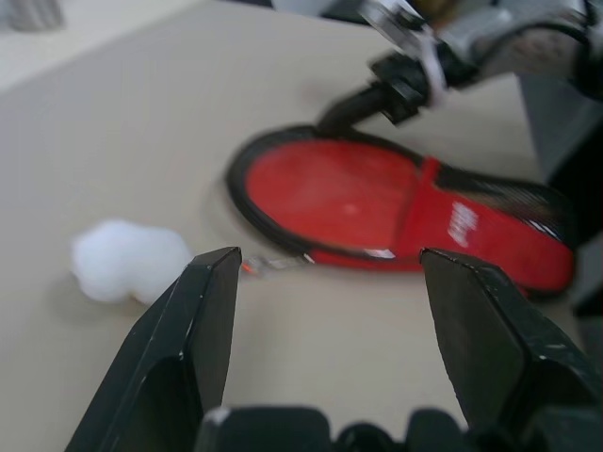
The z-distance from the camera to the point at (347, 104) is 0.33 metres.
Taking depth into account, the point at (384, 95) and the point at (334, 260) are 0.16 metres apart.
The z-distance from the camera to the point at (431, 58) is 0.29 metres.
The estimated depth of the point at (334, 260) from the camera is 0.25 metres.
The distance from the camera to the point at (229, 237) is 0.27 metres.
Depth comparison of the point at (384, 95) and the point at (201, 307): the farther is the point at (384, 95).
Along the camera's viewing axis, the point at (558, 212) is 0.29 metres out.
